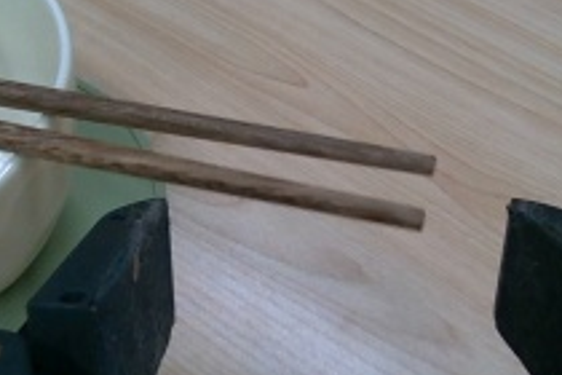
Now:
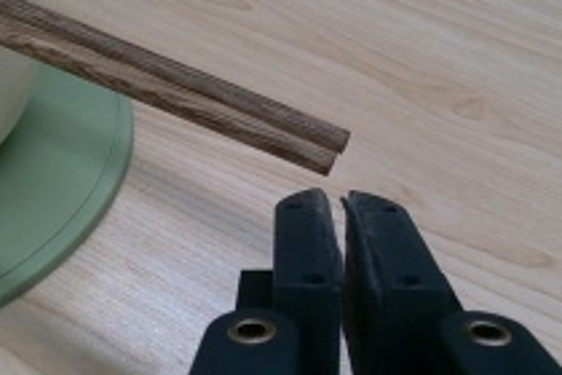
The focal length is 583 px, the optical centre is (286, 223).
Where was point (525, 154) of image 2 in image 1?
out of view
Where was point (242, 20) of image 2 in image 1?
[296, 99]
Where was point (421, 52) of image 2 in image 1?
[488, 147]
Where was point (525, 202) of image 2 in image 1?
out of view
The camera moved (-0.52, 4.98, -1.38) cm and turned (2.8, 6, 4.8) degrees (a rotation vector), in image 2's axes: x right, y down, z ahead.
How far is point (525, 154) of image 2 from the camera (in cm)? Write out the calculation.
Match in image 1: out of view, so can't triangulate
Depth by eye ~ 21.7 cm
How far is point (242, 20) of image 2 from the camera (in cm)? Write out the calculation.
Match in image 1: (296, 99)
Lens distortion: small
Corrected for the turn = (296, 99) rotated by (-2.8, -6, -4.8) degrees = (226, 130)
Disparity in y = 130 - 20 = 110 px
Pixels from centre = 130 - 223 = -93 px
Depth = (focal length * move down - pixels from centre * move ahead) / disparity = (583 * 4.98 - (-93) * (-1.38)) / 110 = (2903.34 - 128.34) / 110 = 2775 / 110 = 25.2 cm
